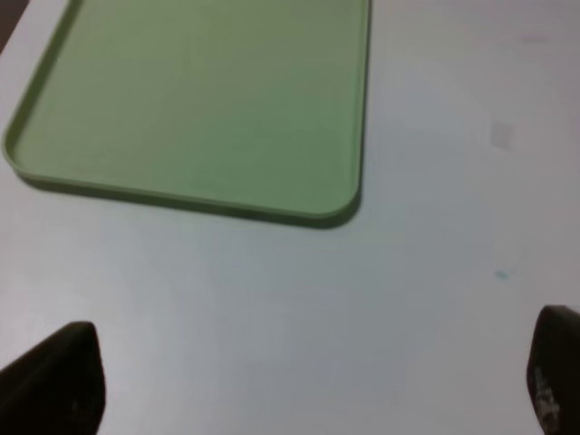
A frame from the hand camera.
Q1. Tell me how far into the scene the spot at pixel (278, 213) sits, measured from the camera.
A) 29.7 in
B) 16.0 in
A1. B)

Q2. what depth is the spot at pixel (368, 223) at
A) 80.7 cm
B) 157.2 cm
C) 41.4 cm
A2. C)

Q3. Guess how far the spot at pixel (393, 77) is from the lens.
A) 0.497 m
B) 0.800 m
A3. A)

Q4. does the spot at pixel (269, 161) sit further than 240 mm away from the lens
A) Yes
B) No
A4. A)

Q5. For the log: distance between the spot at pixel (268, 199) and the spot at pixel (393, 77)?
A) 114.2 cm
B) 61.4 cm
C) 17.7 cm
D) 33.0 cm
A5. C)

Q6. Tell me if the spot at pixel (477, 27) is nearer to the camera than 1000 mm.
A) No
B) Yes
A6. B)

